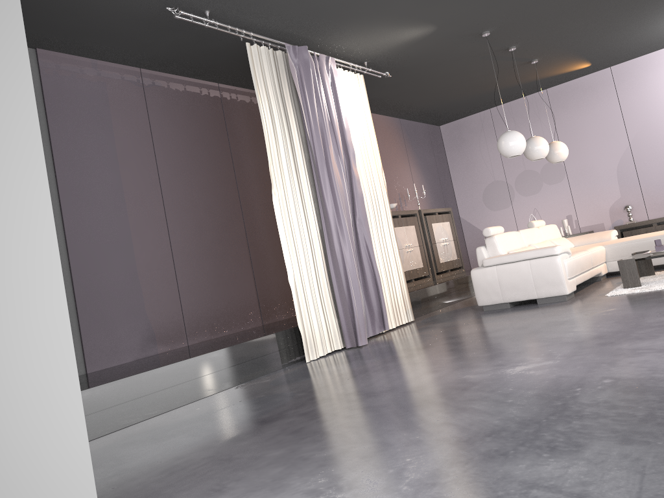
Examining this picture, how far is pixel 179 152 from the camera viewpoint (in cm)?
573

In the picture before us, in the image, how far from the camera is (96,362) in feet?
15.1

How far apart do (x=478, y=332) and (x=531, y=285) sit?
1298mm

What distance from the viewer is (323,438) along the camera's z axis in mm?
2497

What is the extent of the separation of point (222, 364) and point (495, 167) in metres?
7.19

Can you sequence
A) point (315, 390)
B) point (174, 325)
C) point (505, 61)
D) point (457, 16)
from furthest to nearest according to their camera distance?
point (505, 61) > point (457, 16) > point (174, 325) > point (315, 390)

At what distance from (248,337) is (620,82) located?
23.8 feet

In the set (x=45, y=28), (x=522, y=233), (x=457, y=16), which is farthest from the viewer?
(x=522, y=233)

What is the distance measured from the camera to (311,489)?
192cm

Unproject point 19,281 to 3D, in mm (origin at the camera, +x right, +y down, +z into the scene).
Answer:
(-1091, 213, 2003)

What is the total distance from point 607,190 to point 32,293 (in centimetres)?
895

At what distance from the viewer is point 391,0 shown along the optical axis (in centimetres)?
520

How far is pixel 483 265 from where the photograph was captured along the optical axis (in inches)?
234

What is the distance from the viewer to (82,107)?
4.98 m

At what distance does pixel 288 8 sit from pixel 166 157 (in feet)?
6.03

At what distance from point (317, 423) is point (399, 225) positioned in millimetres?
5400

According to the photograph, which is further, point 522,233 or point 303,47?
point 522,233

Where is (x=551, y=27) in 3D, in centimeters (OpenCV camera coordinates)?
(256, -225, 670)

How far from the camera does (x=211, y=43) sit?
5.33 metres

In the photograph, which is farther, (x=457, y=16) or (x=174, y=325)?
(x=457, y=16)

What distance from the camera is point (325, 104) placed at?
5.60 metres

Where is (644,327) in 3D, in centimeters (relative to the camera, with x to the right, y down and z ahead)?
(191, 65, 351)

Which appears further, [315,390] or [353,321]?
[353,321]
